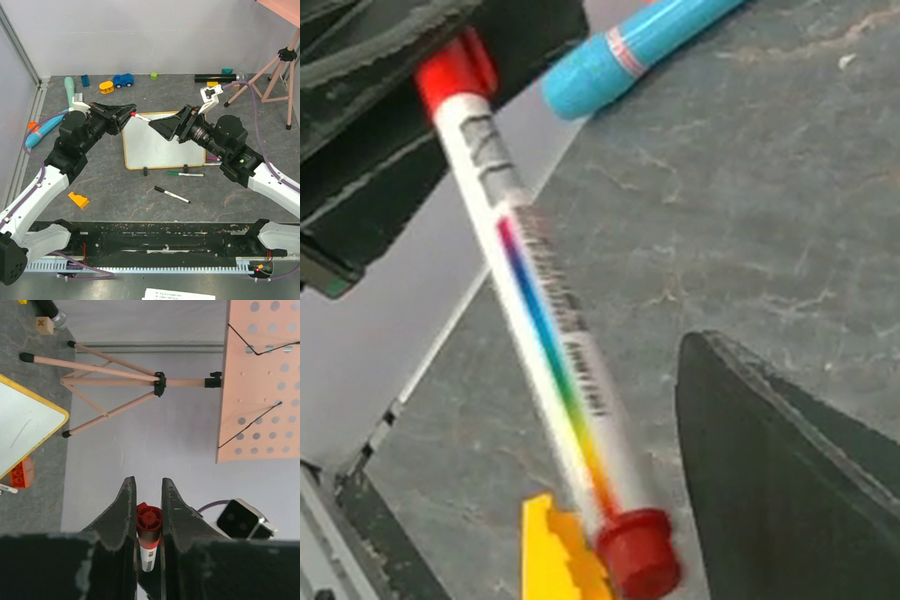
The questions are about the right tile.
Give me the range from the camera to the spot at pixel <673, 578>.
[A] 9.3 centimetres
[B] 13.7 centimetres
[B]

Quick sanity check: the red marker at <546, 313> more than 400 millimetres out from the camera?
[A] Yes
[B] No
[B]

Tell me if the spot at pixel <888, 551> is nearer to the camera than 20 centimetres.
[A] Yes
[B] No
[A]

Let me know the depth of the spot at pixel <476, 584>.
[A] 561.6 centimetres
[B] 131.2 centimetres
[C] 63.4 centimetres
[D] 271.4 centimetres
[C]

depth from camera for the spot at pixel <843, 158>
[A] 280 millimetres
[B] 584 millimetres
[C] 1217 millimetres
[B]

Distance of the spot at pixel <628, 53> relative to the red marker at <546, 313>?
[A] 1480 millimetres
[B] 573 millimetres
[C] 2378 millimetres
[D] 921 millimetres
[B]

